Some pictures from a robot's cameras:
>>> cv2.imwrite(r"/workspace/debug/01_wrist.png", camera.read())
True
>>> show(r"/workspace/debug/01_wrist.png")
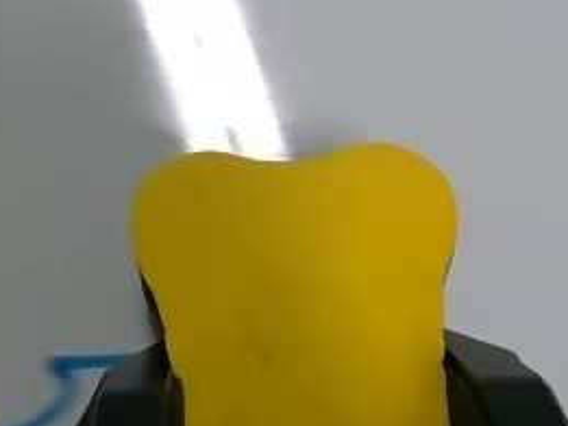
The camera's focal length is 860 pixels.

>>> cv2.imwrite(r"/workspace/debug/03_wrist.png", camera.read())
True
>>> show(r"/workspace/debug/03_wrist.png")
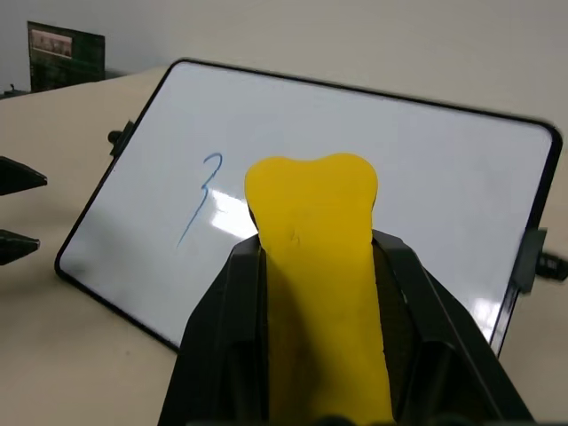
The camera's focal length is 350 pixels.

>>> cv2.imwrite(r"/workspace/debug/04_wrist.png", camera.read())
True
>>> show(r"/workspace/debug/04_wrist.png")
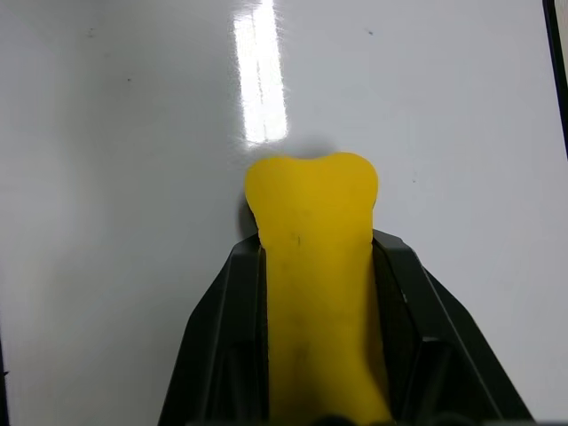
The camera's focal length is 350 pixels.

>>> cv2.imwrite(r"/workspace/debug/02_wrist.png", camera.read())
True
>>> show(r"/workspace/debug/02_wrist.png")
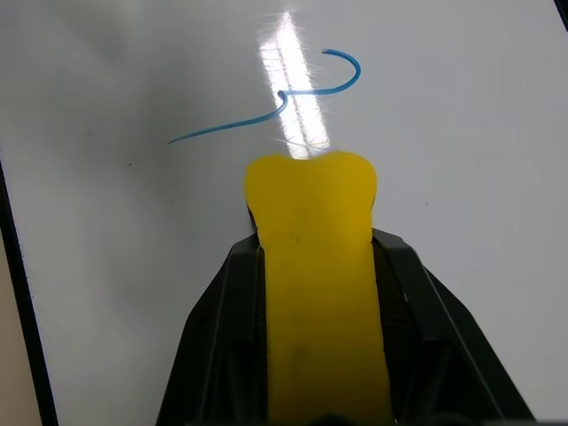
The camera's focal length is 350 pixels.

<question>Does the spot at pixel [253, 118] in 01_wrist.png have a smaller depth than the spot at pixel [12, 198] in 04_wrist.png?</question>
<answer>No.</answer>
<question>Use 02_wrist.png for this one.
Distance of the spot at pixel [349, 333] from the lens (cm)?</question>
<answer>Roughly 7.5 cm.</answer>
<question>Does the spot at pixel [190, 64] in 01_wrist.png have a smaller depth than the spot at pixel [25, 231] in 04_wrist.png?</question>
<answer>No.</answer>
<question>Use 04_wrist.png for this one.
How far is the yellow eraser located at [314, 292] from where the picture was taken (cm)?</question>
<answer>Roughly 8.0 cm.</answer>
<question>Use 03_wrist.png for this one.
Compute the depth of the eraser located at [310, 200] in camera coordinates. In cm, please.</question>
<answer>Roughly 9.6 cm.</answer>
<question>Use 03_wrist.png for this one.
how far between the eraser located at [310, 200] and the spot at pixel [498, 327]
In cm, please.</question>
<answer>Roughly 13.5 cm.</answer>
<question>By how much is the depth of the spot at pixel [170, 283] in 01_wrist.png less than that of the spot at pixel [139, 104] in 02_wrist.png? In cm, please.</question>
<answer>3.3 cm.</answer>
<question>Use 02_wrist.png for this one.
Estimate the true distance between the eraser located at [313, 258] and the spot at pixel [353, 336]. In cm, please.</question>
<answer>Roughly 1.9 cm.</answer>
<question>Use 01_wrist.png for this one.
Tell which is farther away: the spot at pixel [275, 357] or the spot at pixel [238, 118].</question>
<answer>The spot at pixel [238, 118].</answer>
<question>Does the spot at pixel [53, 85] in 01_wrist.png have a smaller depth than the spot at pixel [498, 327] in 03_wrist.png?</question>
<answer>Yes.</answer>
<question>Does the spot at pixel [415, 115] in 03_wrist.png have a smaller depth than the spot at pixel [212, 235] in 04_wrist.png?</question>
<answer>No.</answer>
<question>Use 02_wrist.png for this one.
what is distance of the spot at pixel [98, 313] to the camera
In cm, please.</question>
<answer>Roughly 10.5 cm.</answer>
